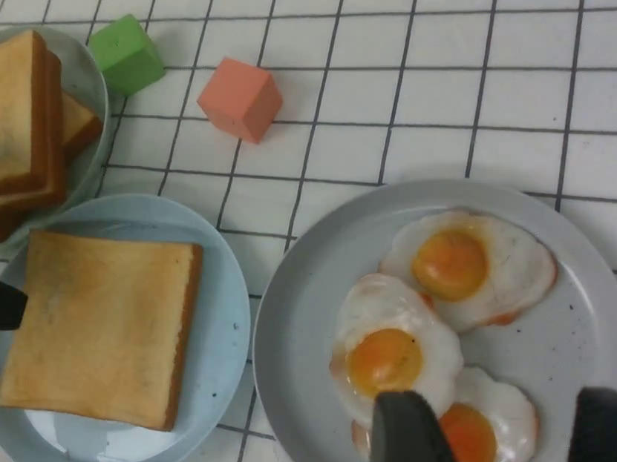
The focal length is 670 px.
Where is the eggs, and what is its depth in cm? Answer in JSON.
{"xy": [385, 357], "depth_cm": 35.2}
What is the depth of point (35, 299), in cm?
43.9
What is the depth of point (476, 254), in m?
0.364
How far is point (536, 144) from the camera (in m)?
0.382
